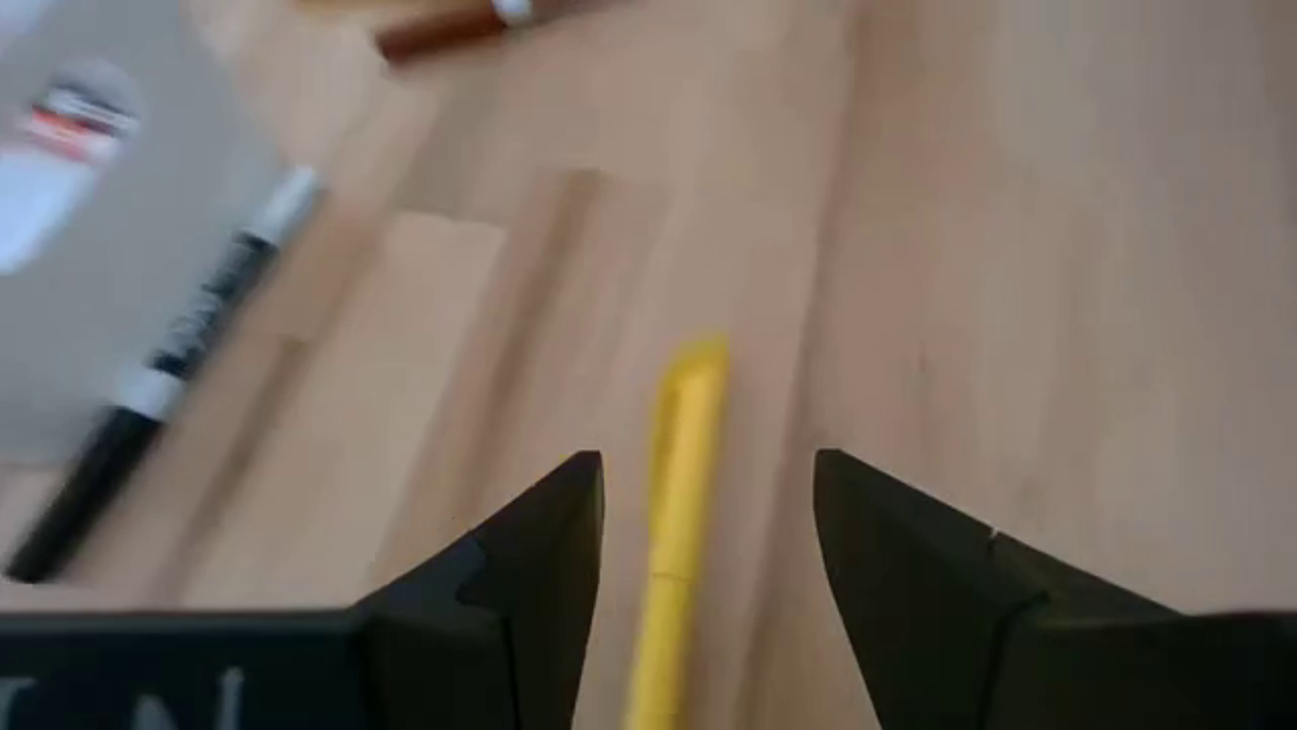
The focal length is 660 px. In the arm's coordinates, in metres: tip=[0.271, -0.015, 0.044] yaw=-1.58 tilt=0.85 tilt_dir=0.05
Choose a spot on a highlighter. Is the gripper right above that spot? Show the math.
Highlighter: at (679, 532)
Where the gripper would land: (712, 558)
Gap right in the image ≈ -0.007 m
Gap up in the image ≈ 0.003 m
Image right, in the arm's axes = (cos(yaw), sin(yaw)) = (cos(-1.58), sin(-1.58)) = (-0.009, -1.000)
Image up, in the arm's axes = (-sin(yaw), cos(yaw)) = (1.000, -0.009)
Move = gap right × image right + gap up × image up = -0.007 × (-0.009, -1.000) + 0.003 × (1.000, -0.009) = (0.003, 0.007) m
Target = tip + move = (0.271, -0.015) + (0.003, 0.007) = (0.274, -0.008) m
Length of the move = √(0.003² + 0.007²) = 0.008 m
Lined up (within 0.02 m)? 0.008 < 0.02, so yes
